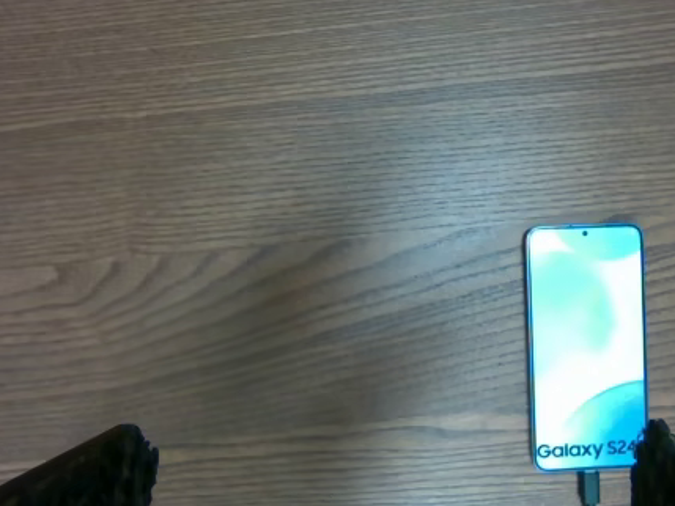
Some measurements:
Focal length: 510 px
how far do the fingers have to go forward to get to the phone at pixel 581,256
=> 0.226 m
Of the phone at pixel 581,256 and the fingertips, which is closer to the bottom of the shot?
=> the fingertips
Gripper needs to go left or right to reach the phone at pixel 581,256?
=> right
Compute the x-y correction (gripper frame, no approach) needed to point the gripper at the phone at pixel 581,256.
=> right: 0.116 m, down: 0.061 m
